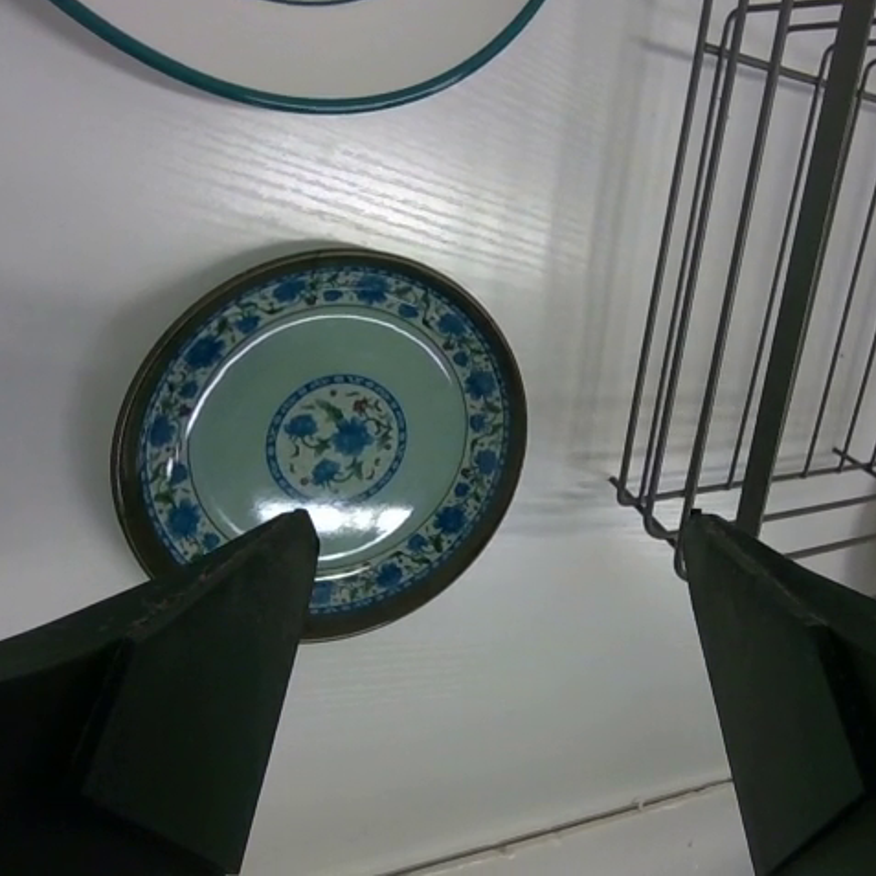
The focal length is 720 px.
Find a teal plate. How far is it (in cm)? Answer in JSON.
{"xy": [335, 384], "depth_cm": 26.4}
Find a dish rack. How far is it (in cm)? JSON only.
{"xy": [838, 289], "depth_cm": 39.3}
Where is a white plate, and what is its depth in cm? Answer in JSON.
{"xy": [327, 54], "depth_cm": 22.7}
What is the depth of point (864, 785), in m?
0.073
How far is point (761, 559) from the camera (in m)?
0.113
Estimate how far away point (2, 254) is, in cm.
20.4
